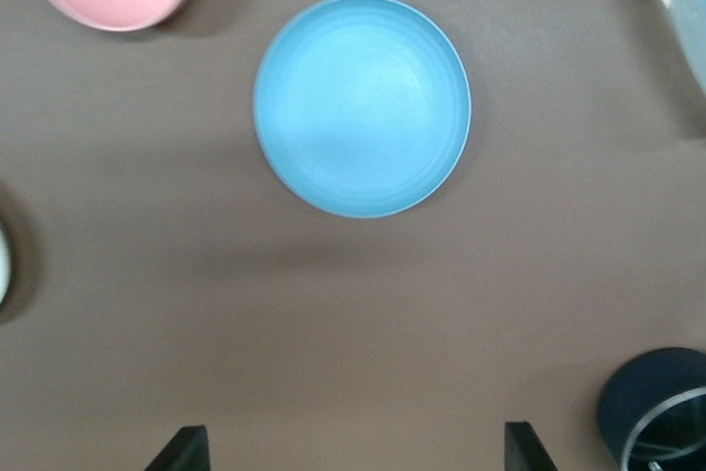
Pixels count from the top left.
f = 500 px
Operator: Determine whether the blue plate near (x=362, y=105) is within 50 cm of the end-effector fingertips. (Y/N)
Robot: Y
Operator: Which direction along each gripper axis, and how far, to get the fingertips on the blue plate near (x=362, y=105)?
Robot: 1.5 cm left / 15.8 cm up / 34.0 cm forward
